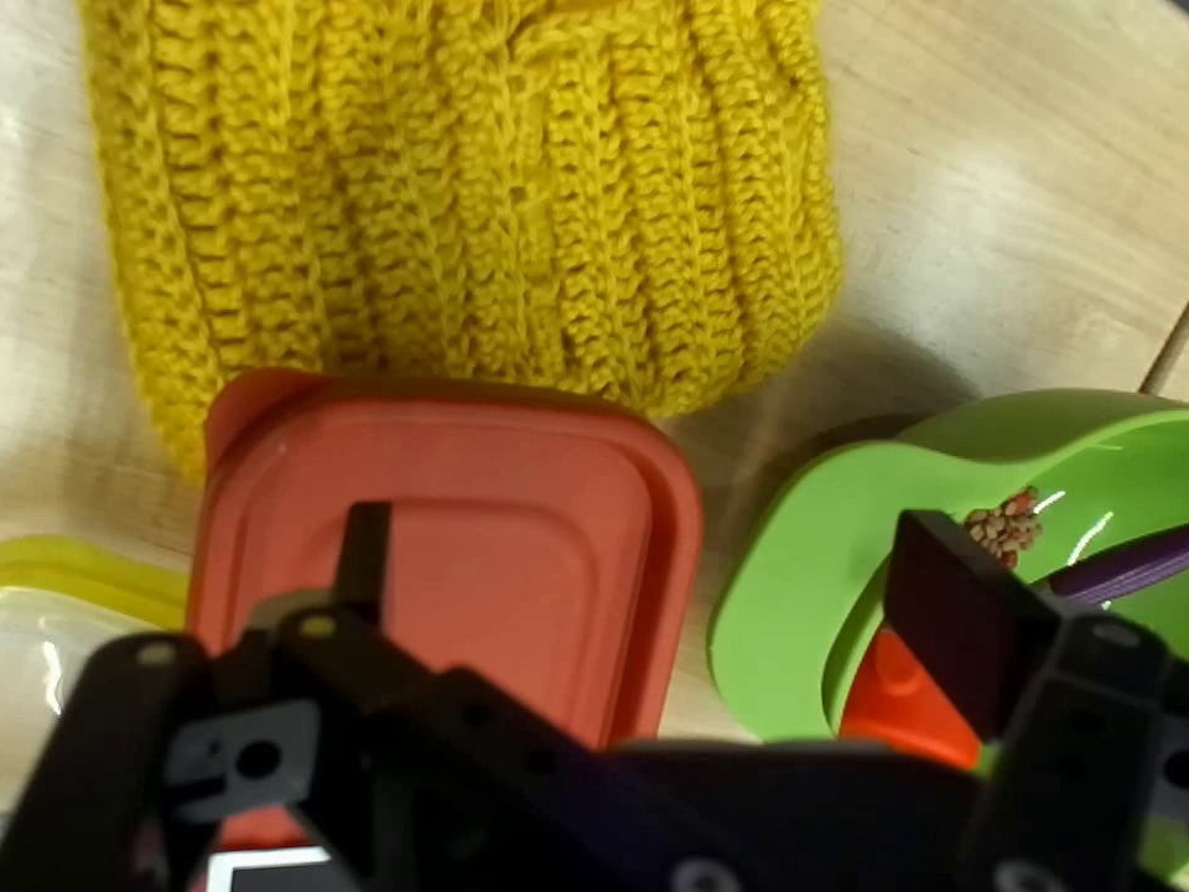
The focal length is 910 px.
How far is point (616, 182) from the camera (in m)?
0.250
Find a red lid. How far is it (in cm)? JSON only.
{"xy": [507, 569], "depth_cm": 21.4}
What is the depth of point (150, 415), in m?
0.237
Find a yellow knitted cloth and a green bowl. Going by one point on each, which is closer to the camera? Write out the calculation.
Yellow knitted cloth: pixel (468, 197), depth ≈ 22.6 cm
Green bowl: pixel (783, 620), depth ≈ 25.7 cm
Depths: 22.6 < 25.7
Closer: yellow knitted cloth
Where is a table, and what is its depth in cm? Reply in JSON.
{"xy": [988, 224], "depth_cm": 31.1}
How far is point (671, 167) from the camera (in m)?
0.252
